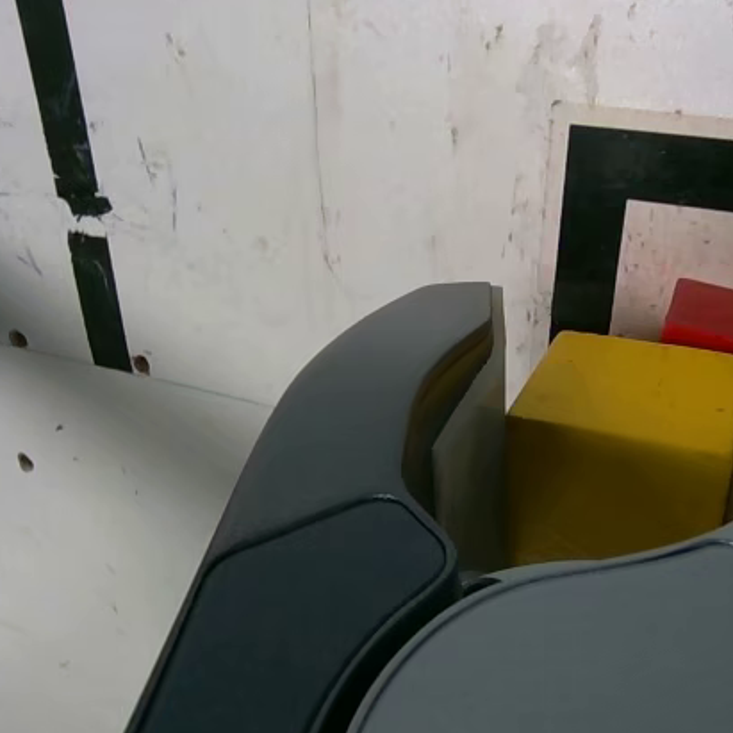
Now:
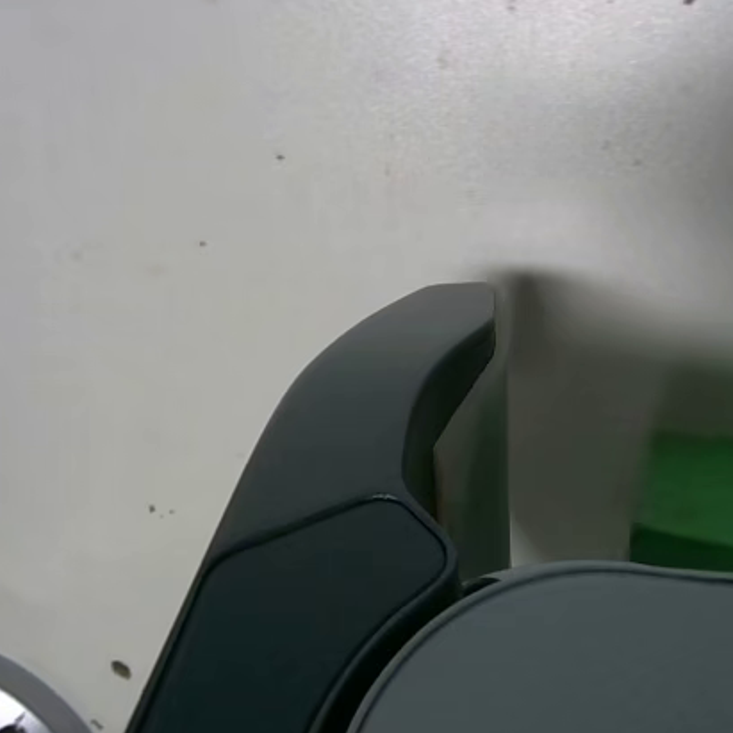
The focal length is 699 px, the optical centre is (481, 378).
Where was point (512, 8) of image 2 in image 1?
out of view
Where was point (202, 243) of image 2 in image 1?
out of view
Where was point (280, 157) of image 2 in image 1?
out of view
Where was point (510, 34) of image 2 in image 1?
out of view
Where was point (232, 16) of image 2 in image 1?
out of view
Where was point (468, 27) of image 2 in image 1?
out of view
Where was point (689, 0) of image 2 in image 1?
out of view
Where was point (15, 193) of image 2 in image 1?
out of view
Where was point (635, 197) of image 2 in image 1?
out of view
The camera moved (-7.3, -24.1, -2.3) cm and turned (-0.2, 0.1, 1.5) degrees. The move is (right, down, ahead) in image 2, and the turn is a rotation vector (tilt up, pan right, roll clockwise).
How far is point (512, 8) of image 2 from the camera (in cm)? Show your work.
Same point in image 1: out of view, so can't triangulate
Depth ~ 12.6 cm
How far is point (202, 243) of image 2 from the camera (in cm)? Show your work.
Same point in image 1: out of view, so can't triangulate
Depth ~ 16.9 cm
